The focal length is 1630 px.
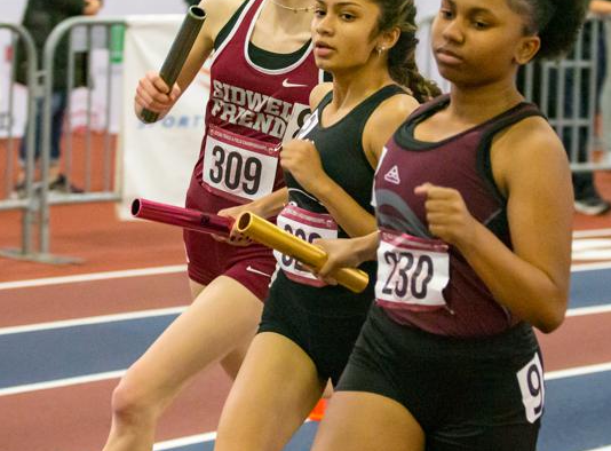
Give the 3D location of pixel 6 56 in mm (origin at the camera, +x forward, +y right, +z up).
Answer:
(16109, -2961, 1670)

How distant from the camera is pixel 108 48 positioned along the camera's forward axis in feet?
35.5

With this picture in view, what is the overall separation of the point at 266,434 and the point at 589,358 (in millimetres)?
4312

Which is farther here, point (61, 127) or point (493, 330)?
point (61, 127)

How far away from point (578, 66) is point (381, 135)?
8.34 meters

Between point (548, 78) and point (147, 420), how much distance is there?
8.69m

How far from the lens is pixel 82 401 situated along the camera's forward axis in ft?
24.2

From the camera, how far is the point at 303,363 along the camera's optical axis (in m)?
4.51

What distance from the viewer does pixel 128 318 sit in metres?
9.01

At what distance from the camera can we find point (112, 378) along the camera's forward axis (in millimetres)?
7758

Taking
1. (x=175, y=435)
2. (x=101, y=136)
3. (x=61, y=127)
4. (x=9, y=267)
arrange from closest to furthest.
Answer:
(x=175, y=435), (x=9, y=267), (x=61, y=127), (x=101, y=136)

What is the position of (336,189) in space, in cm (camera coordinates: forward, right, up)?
(447, 9, 10)

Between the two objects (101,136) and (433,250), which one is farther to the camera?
(101,136)

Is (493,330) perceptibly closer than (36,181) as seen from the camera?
Yes

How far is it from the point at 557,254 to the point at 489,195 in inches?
8.6

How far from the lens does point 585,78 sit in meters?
13.2

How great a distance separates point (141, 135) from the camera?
1088 cm

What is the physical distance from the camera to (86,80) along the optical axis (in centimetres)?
1158

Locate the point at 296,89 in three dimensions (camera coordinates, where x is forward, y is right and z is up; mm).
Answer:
(5134, -27, 428)

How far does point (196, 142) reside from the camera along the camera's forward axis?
11.0 meters

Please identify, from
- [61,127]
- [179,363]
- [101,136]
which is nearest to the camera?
[179,363]

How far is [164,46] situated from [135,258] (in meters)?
1.42

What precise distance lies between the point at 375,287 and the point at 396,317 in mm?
224
